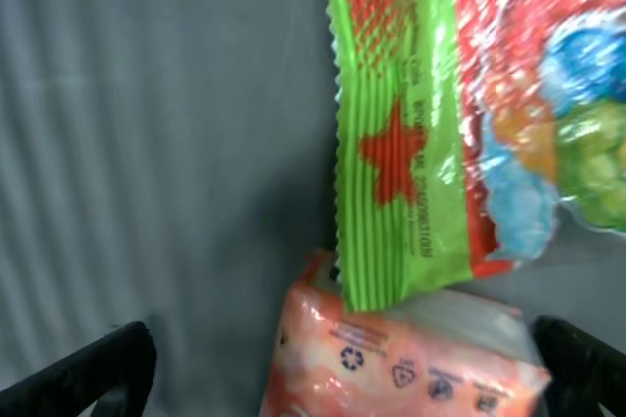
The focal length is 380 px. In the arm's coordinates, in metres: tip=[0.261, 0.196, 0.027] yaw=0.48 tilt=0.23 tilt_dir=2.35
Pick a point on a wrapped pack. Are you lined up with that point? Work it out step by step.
Wrapped pack: pixel (406, 359)
Going straight down, the gripper lands at: (345, 342)
Offset right in the picture ≈ 0.013 m
Offset up in the picture ≈ 0.010 m (measured parallel to the ground, though from here the point appears below the landing spot)
Picture right, in the arm's axes = (cos(yaw), sin(yaw)) = (cos(0.48), sin(0.48)) = (0.887, 0.462)
Picture up, in the arm's axes = (-sin(yaw), cos(yaw)) = (-0.462, 0.887)
Move = offset right * picture right + offset up * picture up = 0.013 * (0.887, 0.462) + 0.010 * (-0.462, 0.887) = (0.007, 0.015) m
New position = tip + move = (0.261, 0.196) + (0.007, 0.015) = (0.268, 0.211) m
Length of the move = sqrt(0.007^2 + 0.015^2) = 0.017 m
Lined up (within 0.02 m)? 0.017 < 0.02, so yes
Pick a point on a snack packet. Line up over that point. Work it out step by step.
Snack packet: pixel (395, 151)
Going straight down, the gripper lands at: (345, 342)
Offset right in the picture ≈ 0.010 m
Offset up in the picture ≈ 0.049 m
Picture right, in the arm's axes = (cos(yaw), sin(yaw)) = (cos(0.48), sin(0.48)) = (0.887, 0.462)
Picture up, in the arm's axes = (-sin(yaw), cos(yaw)) = (-0.462, 0.887)
Move = offset right * picture right + offset up * picture up = 0.010 * (0.887, 0.462) + 0.049 * (-0.462, 0.887) = (-0.014, 0.048) m
New position = tip + move = (0.261, 0.196) + (-0.014, 0.048) = (0.247, 0.244) m
Length of the move = sqrt((-0.014)^2 + 0.048^2) = 0.050 m
Lined up to begin with (within 0.02 m)? 0.050 >= 0.02, so no
